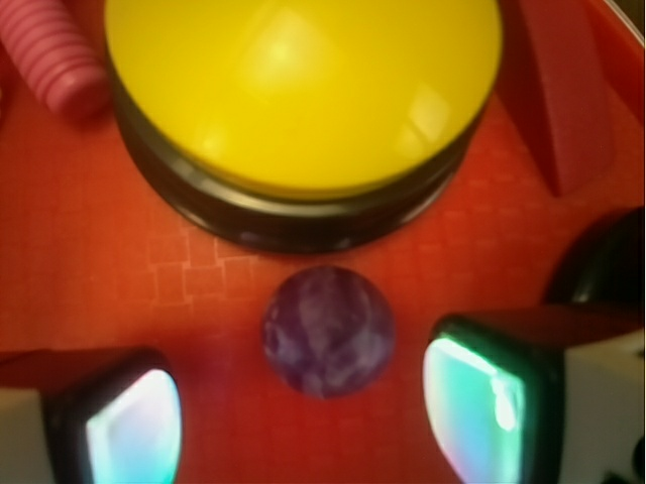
From the camera, how far is the surface at column 61, row 348 in centimeters?

about 7.7 centimetres

Do you see a red wedge anywhere? Return a boolean.

true

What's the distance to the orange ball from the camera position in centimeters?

no orange ball visible

What distance is the ball from the camera at in centimeters?

about 5.8 centimetres

